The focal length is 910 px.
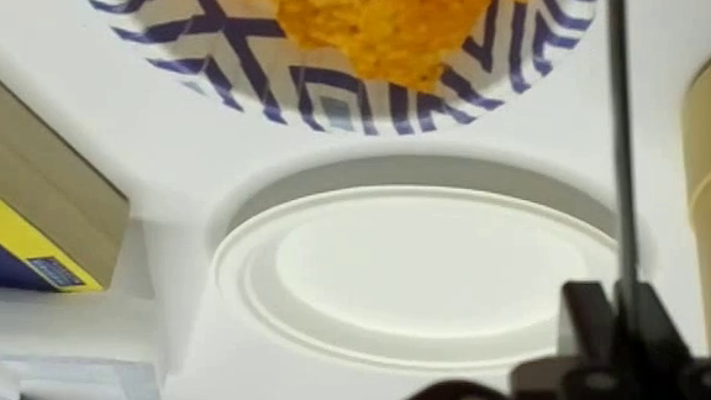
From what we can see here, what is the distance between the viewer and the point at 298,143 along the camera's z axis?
15.31 inches

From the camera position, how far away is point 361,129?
0.312m

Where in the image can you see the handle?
(617, 41)

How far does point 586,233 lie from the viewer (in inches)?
15.83

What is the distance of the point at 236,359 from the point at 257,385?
0.160 ft

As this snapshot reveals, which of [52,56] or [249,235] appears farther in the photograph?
[249,235]

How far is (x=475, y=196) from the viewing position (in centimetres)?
38.4

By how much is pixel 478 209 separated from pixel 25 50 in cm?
18.9

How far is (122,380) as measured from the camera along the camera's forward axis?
50.3cm

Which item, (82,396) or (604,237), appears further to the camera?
(82,396)

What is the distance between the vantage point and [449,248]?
0.450m

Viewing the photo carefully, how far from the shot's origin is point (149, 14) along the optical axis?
284 millimetres

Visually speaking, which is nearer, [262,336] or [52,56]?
[52,56]

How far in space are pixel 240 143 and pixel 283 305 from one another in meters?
0.142

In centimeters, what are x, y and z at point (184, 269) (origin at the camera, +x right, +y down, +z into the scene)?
(-9.2, 3.8, 50.2)

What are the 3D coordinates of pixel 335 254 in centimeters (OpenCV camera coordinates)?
(-1.0, 2.9, 46.9)

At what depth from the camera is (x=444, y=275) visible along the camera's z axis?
1.569 feet

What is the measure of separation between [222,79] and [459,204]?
0.426ft
